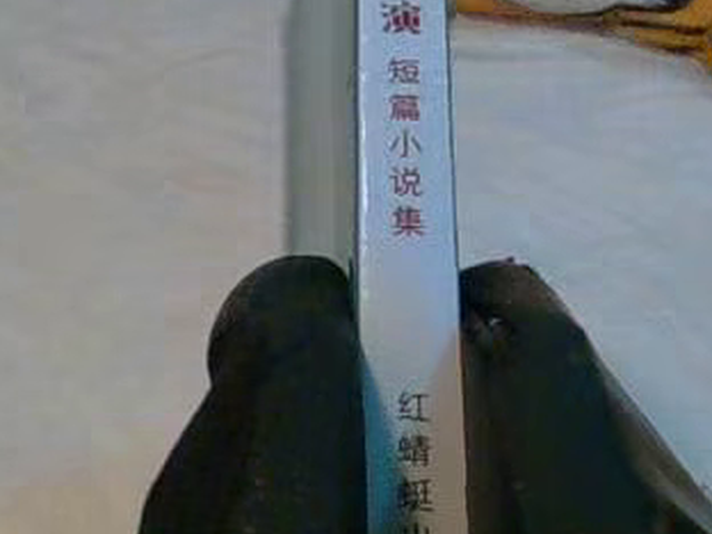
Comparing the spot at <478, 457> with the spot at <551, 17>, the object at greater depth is the spot at <551, 17>.
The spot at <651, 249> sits 0.403 m from the camera.
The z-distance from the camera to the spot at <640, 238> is 0.409 m.
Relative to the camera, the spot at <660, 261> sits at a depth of 0.397 m.
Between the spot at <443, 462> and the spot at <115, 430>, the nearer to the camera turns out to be the spot at <443, 462>.
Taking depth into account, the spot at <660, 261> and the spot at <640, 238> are 0.016 m apart.
